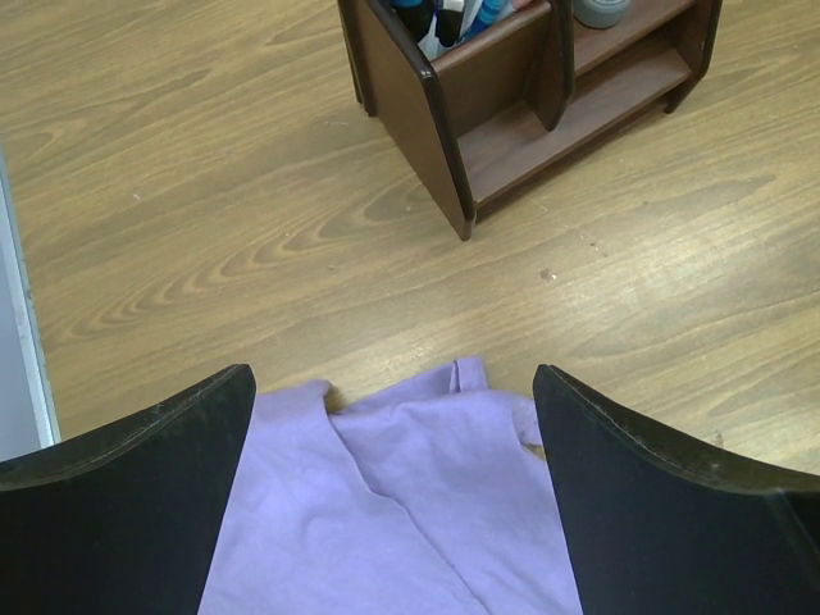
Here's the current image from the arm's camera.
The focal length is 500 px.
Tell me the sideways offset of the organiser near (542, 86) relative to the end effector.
Roughly 8.3cm right for the organiser.
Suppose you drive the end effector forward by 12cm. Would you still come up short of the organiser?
Yes.
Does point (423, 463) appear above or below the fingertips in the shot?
Point (423, 463) appears below the fingertips in the shot.
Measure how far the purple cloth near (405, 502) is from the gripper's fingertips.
Around 19.3cm to the purple cloth.
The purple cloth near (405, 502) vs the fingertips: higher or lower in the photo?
The purple cloth near (405, 502) is lower in the photo.
